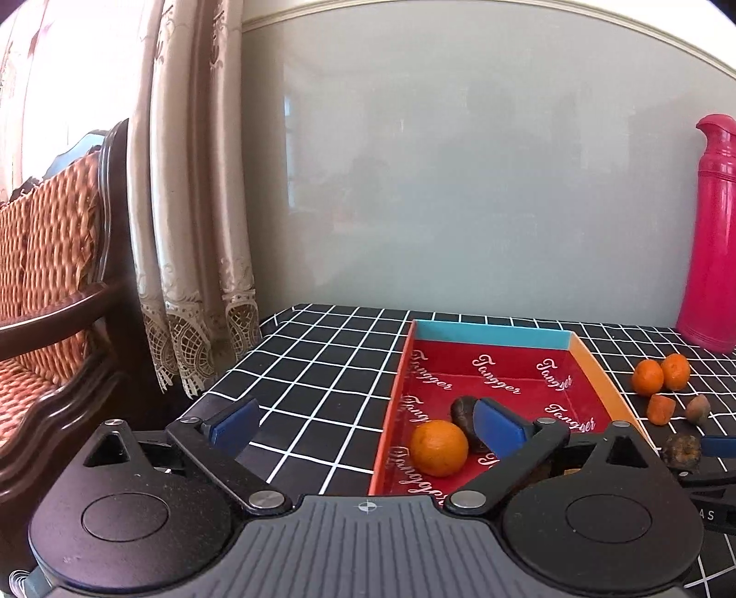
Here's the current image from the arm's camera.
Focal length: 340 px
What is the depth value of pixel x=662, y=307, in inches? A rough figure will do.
18 inches
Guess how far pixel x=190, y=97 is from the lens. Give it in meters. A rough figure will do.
0.41 meters
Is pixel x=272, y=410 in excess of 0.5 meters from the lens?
No
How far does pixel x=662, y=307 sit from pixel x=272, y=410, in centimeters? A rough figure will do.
64 centimeters
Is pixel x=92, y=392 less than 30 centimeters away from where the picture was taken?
No
